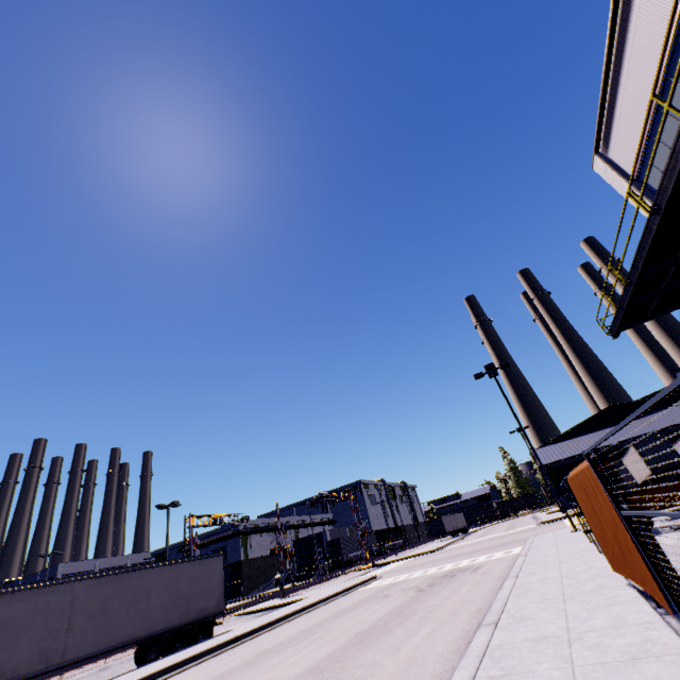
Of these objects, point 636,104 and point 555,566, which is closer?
point 555,566

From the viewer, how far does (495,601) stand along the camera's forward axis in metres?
8.12

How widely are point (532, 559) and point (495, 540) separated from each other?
22.2 m

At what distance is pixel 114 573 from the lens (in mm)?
14891

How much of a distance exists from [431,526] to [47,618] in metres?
56.8

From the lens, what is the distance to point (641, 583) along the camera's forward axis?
5.40 m

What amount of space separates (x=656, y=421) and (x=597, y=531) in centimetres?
4770

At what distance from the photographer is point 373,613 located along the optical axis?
12.6 metres

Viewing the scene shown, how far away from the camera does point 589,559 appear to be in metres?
10.2

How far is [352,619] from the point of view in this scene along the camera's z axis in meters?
12.5

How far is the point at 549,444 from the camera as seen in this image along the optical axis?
48.3 meters

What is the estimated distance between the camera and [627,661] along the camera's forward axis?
3951 millimetres

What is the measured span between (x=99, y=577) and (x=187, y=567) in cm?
430

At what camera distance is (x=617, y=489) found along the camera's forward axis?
13.3 ft

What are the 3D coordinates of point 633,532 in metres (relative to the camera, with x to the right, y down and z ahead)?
(3.13, 2.06, 3.63)

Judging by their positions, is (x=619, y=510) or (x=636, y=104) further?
(x=636, y=104)

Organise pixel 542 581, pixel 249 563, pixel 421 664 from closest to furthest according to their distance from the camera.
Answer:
pixel 421 664 < pixel 542 581 < pixel 249 563

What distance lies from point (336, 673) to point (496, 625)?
141 inches

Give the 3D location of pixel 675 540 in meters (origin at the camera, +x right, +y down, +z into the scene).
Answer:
(10.20, 6.09, 10.34)

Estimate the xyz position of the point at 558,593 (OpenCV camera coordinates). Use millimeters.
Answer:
(4814, 5587, 7496)

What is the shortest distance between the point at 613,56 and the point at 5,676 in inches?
1197

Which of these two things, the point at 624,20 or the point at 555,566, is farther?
the point at 624,20

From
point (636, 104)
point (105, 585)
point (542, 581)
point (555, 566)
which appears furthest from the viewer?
point (105, 585)
